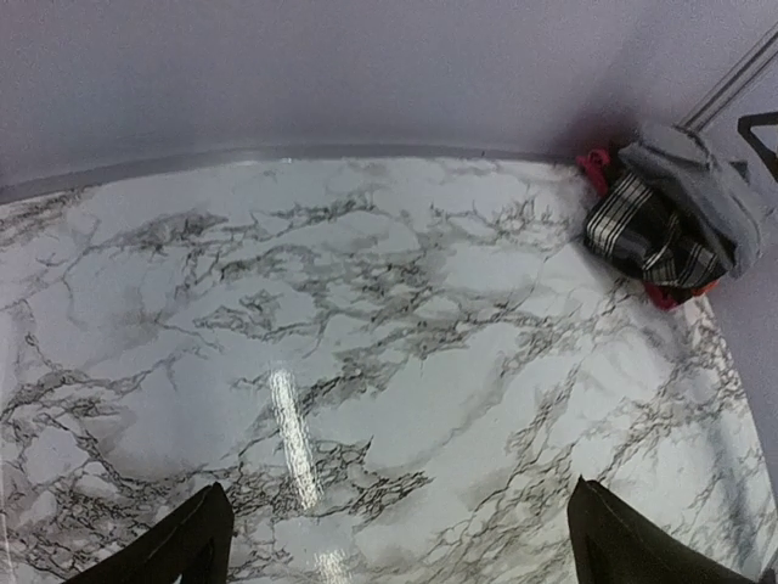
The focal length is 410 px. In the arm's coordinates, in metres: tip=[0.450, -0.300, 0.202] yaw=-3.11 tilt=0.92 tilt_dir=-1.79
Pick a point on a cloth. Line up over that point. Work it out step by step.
Cloth: at (636, 230)
Spot straight below the gripper: (312, 492)
Gap right in the picture ≈ 0.324 m
Gap up in the picture ≈ 0.251 m
Picture right, in the arm's axes = (cos(yaw), sin(yaw)) = (cos(-3.11), sin(-3.11)) = (-1.000, -0.032)
Picture up, in the arm's axes = (-sin(yaw), cos(yaw)) = (0.032, -1.000)
Move = gap right * picture right + gap up * picture up = 0.324 * (-1.000, -0.032) + 0.251 * (0.032, -1.000) = (-0.316, -0.261) m
Goal = tip + move = (0.450, -0.300) + (-0.316, -0.261) = (0.134, -0.561) m
Distance to move = sqrt((-0.316)^2 + (-0.261)^2) = 0.410 m
Lined up before moving (within 0.02 m)? 0.410 >= 0.02, so no
